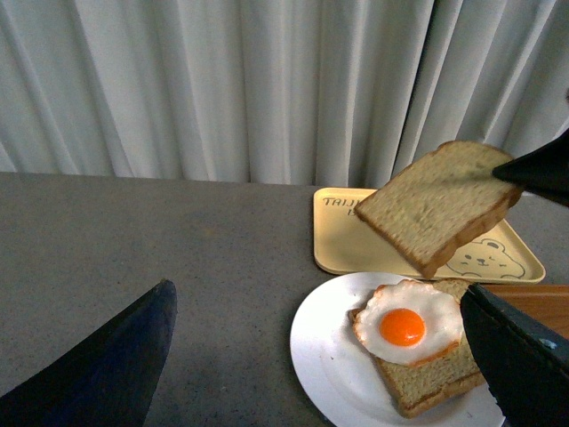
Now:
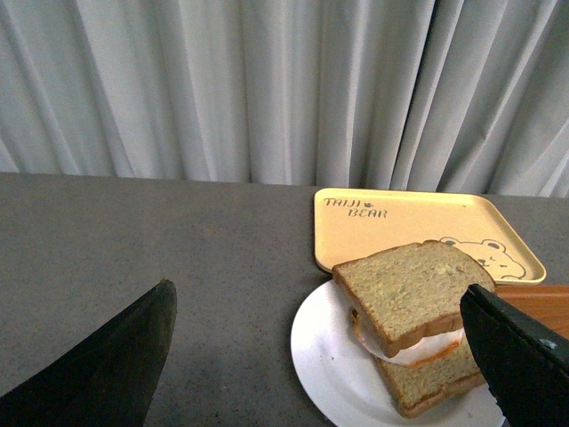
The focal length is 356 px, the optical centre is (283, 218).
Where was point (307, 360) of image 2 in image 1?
[306, 360]
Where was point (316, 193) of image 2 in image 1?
[316, 192]
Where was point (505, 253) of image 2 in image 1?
[504, 252]
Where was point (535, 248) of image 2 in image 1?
[535, 247]
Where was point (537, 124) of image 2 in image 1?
[536, 124]
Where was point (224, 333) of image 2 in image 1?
[223, 333]
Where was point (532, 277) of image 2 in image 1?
[532, 276]
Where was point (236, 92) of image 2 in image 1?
[234, 92]
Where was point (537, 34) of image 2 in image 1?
[536, 33]
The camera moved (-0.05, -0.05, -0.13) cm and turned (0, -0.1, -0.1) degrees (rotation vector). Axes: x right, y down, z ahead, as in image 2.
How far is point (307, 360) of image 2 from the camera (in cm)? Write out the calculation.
Same point in image 1: (306, 360)
Lens distortion: small
With the camera's turn undone = (306, 360) rotated by (0, 0.1, 0.1) degrees = (306, 360)
Parallax in x = 306 − 307 = -1 px, too small to triangulate
Depth by eye ≈ 33.4 cm
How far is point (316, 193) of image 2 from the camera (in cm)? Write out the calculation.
Same point in image 1: (316, 192)
Lens distortion: small
With the camera's turn undone = (316, 192) rotated by (0, 0.1, 0.1) degrees = (317, 192)
Parallax in x = 317 − 316 = 1 px, too small to triangulate
Depth by eye ≈ 64.7 cm
